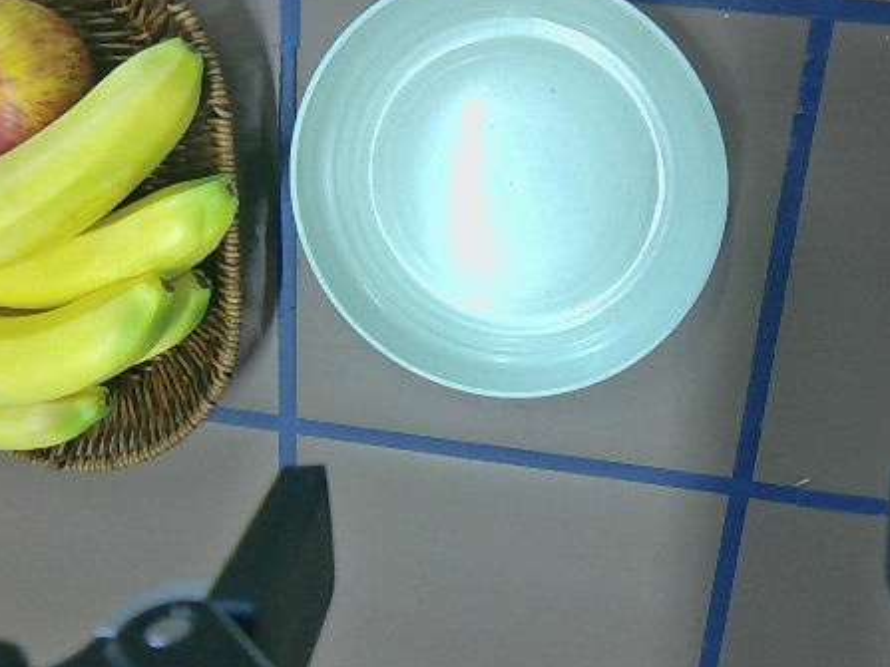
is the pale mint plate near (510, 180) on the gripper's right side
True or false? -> false
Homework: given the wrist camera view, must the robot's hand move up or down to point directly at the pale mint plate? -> up
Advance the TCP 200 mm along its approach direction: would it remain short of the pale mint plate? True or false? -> true
